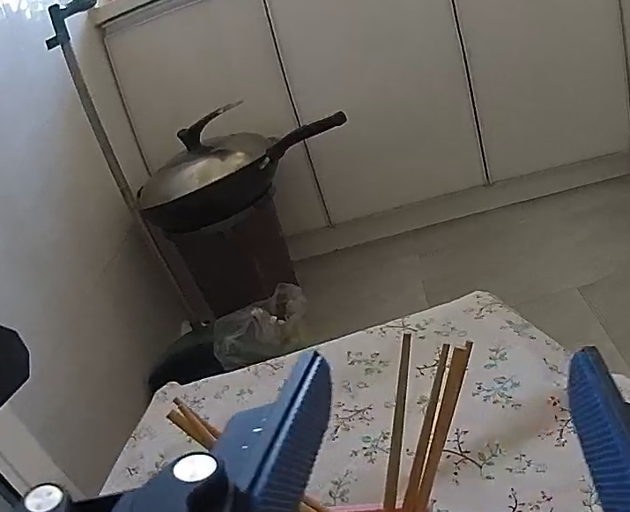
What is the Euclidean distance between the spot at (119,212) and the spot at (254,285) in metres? 0.343 meters
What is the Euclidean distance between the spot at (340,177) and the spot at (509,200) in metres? 0.444 meters
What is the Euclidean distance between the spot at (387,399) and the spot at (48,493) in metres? 0.497 meters
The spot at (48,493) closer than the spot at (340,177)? Yes
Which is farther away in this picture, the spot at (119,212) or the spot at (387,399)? The spot at (119,212)
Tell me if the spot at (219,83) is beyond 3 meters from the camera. No
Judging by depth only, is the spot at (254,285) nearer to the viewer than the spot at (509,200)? Yes
